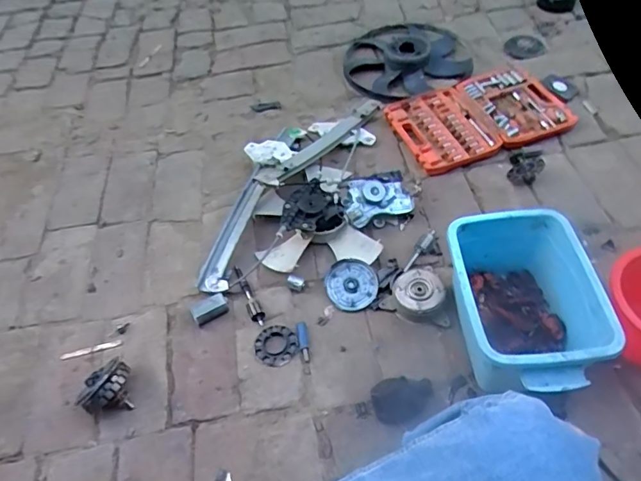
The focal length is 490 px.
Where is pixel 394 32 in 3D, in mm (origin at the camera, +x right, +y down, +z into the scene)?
(194, -546, 1290)

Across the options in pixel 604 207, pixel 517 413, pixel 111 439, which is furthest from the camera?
pixel 604 207

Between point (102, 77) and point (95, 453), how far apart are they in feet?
3.798

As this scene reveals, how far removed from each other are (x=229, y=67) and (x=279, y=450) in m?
1.020

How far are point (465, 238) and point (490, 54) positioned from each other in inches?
27.44

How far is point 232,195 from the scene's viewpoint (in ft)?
3.625

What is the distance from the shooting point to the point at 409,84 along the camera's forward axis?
1238 mm

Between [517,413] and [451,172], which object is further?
[451,172]

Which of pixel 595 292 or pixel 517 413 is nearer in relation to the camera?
pixel 517 413

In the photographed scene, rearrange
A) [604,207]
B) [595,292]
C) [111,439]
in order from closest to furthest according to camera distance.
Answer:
1. [595,292]
2. [111,439]
3. [604,207]

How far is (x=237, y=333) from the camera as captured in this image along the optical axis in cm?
90.5

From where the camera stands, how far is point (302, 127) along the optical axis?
1.193m

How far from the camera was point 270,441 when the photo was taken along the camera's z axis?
2.572 ft

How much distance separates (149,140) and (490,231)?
900 mm

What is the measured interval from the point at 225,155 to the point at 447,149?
53.3 cm

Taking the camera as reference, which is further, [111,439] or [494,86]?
[494,86]

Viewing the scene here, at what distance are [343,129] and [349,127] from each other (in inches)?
0.52

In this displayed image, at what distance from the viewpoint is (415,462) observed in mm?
311

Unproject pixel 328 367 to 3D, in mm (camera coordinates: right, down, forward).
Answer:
(14, 219, 849)

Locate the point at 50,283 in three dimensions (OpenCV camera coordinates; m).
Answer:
(-0.552, 0.089, 1.006)

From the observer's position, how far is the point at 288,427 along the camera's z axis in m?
0.794

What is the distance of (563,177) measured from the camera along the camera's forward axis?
1.042 metres

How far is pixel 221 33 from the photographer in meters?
1.434
